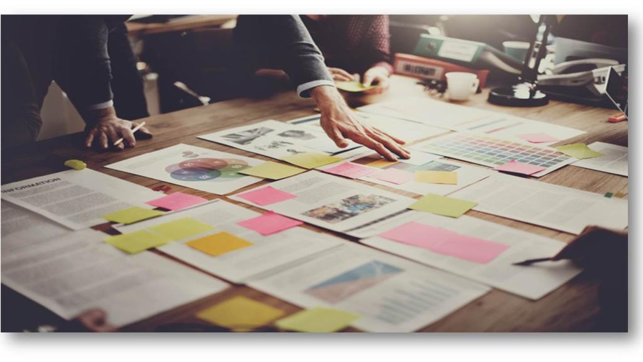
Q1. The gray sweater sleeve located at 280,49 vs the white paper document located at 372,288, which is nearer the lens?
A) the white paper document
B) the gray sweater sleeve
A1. A

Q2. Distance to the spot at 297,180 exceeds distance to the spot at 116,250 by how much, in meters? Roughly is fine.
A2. 0.2 meters

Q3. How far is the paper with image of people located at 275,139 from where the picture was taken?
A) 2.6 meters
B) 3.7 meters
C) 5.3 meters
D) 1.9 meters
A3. D

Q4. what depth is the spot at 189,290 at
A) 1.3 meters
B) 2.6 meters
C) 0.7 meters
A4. A

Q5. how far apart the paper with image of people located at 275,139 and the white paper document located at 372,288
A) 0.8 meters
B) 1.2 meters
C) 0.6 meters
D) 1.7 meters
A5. C

